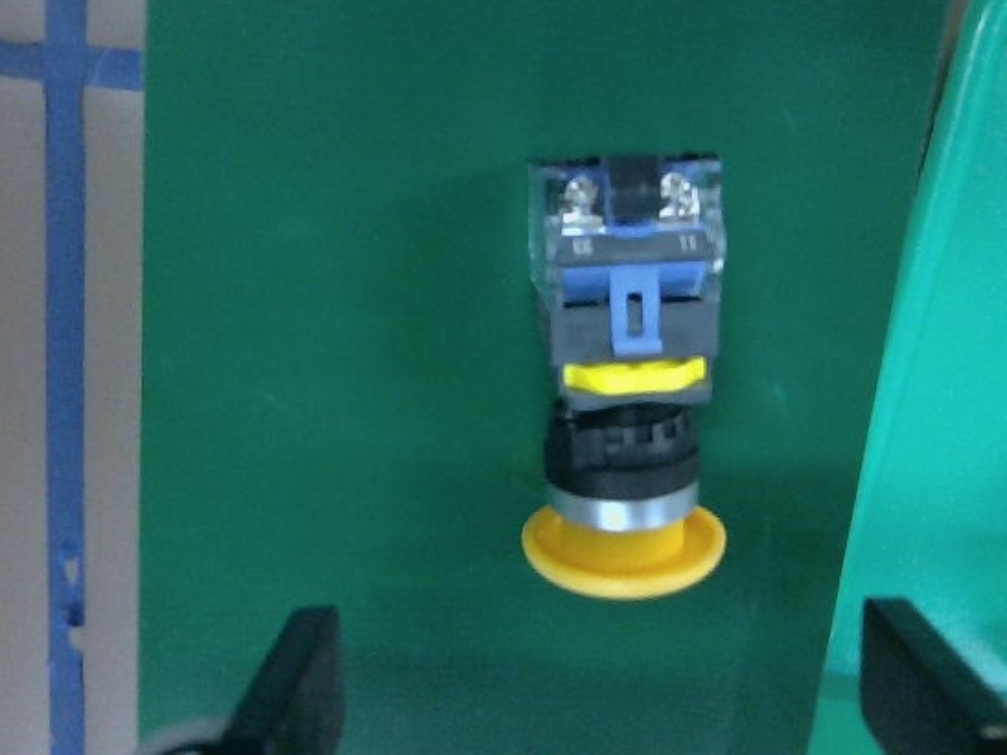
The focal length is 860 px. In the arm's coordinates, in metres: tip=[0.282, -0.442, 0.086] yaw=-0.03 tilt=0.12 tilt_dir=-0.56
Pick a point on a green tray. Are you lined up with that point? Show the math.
Green tray: pixel (980, 523)
Where the gripper would land: (576, 567)
Offset right in the picture ≈ 0.138 m
Offset up in the picture ≈ -0.030 m (measured parallel to the ground, though from here the point appears above the landing spot)
Picture right, in the arm's axes = (cos(yaw), sin(yaw)) = (cos(-0.03), sin(-0.03)) = (1.000, -0.030)
Picture up, in the arm's axes = (-sin(yaw), cos(yaw)) = (0.030, 1.000)
Move = offset right × picture right + offset up × picture up = 0.138 × (1.000, -0.030) + (-0.030) × (0.030, 1.000) = (0.137, -0.034) m
Target = tip + move = (0.282, -0.442) + (0.137, -0.034) = (0.419, -0.476) m
Length of the move = √(0.137² + (-0.034)²) = 0.141 m
Lined up (within 0.02 m)? 0.141 ≥ 0.02, so no
